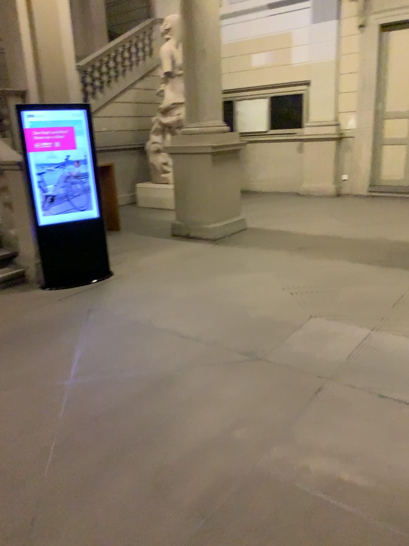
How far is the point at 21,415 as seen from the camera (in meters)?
2.56

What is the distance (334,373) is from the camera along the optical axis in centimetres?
285

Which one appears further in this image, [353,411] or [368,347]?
[368,347]

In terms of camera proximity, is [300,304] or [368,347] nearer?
[368,347]

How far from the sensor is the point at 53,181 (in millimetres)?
4637

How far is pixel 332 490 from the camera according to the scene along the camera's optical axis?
1.93 meters

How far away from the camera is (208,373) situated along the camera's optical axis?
292 centimetres

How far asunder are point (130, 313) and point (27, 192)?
5.98 ft

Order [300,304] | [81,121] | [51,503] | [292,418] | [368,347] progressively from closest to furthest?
[51,503]
[292,418]
[368,347]
[300,304]
[81,121]

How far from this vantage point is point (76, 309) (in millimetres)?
4141

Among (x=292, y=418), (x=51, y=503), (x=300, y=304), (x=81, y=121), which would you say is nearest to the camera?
(x=51, y=503)

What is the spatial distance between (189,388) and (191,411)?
242 mm

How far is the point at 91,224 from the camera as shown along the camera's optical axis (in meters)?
4.91

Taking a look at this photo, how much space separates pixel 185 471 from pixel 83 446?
568 millimetres

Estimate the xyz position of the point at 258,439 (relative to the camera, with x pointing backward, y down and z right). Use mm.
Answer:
(-2273, 866, 273)

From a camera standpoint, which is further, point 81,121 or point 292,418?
point 81,121

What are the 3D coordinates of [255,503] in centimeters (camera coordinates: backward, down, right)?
(-188, 98, 22)

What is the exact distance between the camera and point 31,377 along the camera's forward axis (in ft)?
9.75

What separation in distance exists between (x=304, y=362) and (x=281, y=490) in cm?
116

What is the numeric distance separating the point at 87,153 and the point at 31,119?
0.64 metres

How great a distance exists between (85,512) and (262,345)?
1.72 m

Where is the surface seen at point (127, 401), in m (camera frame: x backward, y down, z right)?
(-2.66, 0.79, -0.45)

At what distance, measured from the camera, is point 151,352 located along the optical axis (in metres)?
3.24
